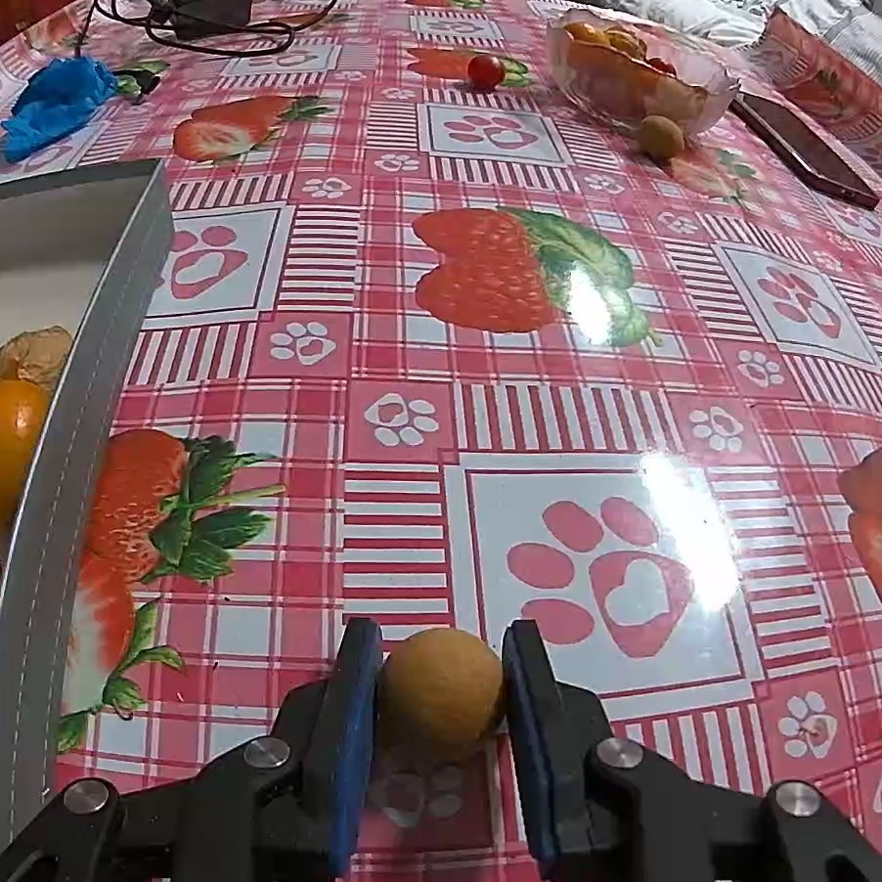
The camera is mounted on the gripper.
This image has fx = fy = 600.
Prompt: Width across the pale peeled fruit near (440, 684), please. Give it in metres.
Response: 0.021

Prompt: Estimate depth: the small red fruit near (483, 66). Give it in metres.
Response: 0.296

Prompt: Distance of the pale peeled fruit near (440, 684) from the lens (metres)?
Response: 0.097

